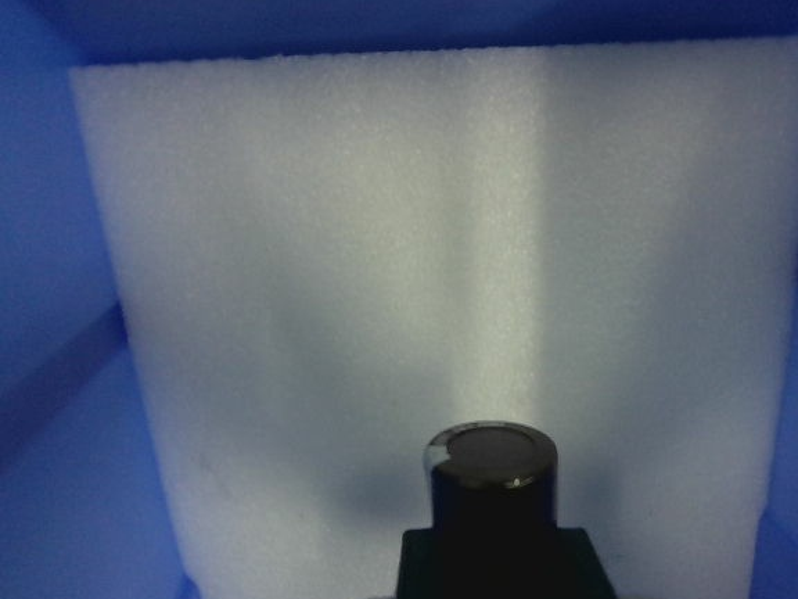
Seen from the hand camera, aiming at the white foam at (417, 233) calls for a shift up.
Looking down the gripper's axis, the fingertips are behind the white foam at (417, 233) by 27 mm.
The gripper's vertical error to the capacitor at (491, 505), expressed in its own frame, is 24 mm up.
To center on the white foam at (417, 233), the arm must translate left.
